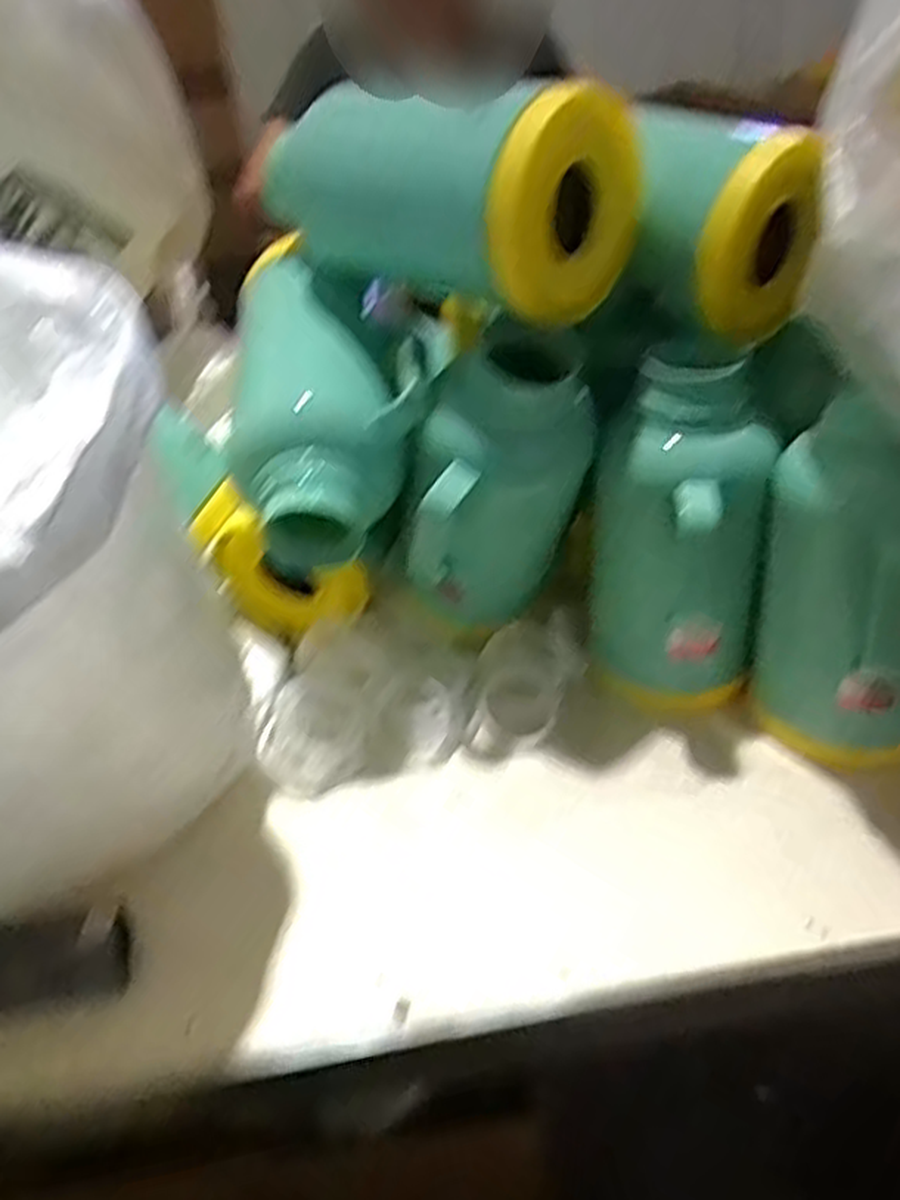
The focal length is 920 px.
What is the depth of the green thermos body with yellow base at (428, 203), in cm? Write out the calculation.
Opposite edges: (262, 191), (641, 191)
Actual size ≈ 26.7 cm
Size in pixels = 641 − 262 = 379 px
Depth = focal length × actual size ÷ size in pixels = 920 × 26.7 ÷ 379 = 64.8 cm
